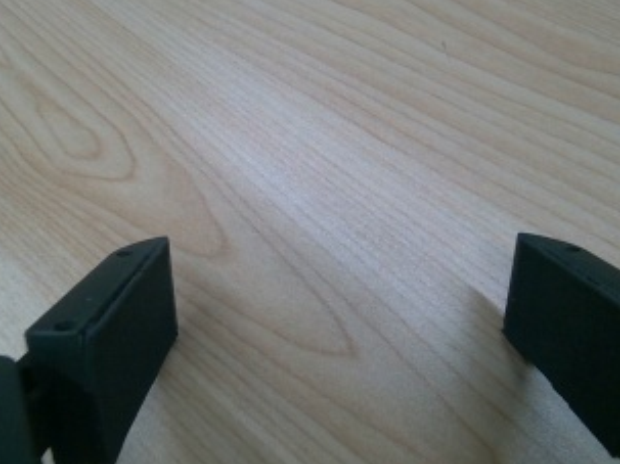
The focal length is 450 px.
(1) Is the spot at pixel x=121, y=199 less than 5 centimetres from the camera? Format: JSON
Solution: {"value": false}
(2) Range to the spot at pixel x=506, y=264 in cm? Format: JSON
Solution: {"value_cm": 11.1}
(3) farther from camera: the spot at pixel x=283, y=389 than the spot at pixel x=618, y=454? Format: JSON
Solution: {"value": true}
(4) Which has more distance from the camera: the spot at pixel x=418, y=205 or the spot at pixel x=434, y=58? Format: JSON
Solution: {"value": "spot at pixel x=434, y=58"}
